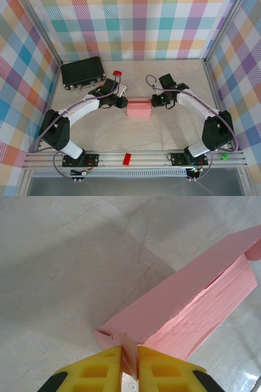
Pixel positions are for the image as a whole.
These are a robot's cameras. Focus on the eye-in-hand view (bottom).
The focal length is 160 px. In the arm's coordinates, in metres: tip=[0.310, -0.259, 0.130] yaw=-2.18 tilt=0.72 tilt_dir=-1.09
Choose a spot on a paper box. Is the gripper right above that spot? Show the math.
Paper box: pixel (179, 298)
Where the gripper would land: (129, 355)
Error right in the picture ≈ 0.035 m
Error up in the picture ≈ 0.034 m
Picture right, in the arm's axes = (cos(yaw), sin(yaw)) = (cos(-2.18), sin(-2.18)) = (-0.572, -0.820)
Picture up, in the arm's axes = (-sin(yaw), cos(yaw)) = (0.820, -0.572)
Move = error right * picture right + error up * picture up = 0.035 * (-0.572, -0.820) + 0.034 * (0.820, -0.572) = (0.008, -0.048) m
New position = tip + move = (0.310, -0.259) + (0.008, -0.048) = (0.318, -0.307) m
Distance to move = sqrt(0.008^2 + (-0.048)^2) = 0.049 m
Lined up (within 0.02 m)? 0.049 >= 0.02, so no
